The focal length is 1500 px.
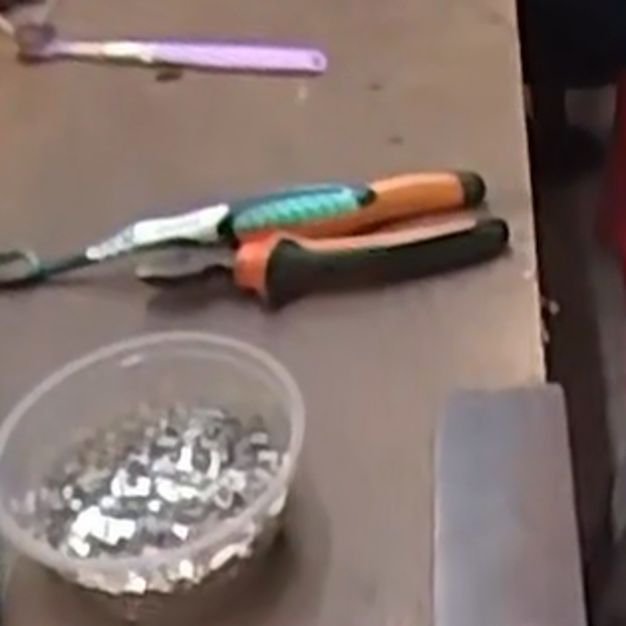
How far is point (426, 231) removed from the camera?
64.1 cm

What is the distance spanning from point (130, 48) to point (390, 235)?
25.1 centimetres

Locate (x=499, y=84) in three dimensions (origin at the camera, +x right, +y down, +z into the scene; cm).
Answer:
(9.6, -11.7, 76.3)

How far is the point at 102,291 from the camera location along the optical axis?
66.1 cm

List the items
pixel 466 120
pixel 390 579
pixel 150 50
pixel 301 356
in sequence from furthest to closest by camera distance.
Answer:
pixel 150 50, pixel 466 120, pixel 301 356, pixel 390 579

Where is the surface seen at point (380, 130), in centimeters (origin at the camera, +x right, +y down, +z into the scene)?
(3.3, -8.9, 72.9)

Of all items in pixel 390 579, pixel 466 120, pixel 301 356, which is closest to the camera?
pixel 390 579

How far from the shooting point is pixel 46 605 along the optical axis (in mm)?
512

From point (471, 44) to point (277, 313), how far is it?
23.6cm

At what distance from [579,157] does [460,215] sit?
3.941 ft

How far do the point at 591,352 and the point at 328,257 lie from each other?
1.010 metres

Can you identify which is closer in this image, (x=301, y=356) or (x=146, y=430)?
(x=146, y=430)

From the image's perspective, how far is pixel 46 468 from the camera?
0.553 metres

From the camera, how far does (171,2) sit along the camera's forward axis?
84.4cm

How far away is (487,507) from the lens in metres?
0.531

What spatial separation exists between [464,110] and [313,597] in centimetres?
30.9

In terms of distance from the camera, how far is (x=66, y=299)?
669mm

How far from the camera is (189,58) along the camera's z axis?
2.638 feet

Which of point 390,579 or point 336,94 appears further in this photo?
point 336,94

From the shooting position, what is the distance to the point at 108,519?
533 mm

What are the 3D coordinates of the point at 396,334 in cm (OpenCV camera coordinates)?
(3.5, 0.9, 63.1)

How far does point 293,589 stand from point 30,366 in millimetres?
202

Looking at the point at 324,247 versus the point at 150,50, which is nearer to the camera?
the point at 324,247
